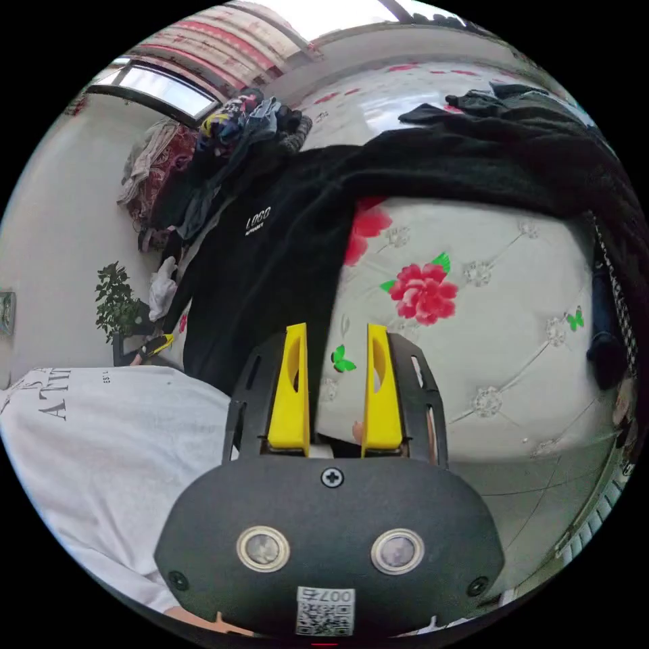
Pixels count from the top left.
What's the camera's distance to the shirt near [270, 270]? 38.3 cm
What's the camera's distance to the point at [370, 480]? 4.3 cm
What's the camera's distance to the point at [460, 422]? 17.9 cm
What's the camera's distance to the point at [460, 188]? 20.3 cm
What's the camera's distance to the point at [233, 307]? 44.0 cm
